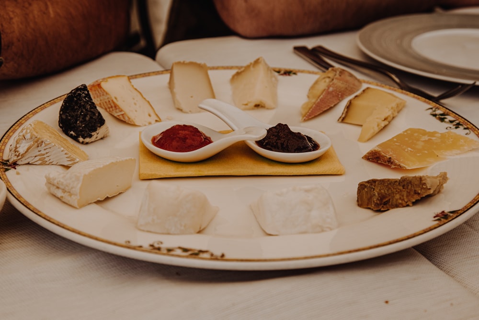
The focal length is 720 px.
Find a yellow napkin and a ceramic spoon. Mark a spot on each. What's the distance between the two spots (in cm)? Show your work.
Yellow napkin: pixel (234, 164), depth ~ 44.3 cm
Ceramic spoon: pixel (249, 121), depth ~ 48.7 cm
Offset across the image ~ 3.1 cm
Depth offset = 48.7 - 44.3 = 4.4 cm
Total distance = sqrt(offset across the image**2 + depth offset**2) = sqrt(3.1**2 + 4.4**2) = 5.4 cm
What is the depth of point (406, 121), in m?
0.50
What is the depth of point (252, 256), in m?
0.35
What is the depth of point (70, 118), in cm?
45.6
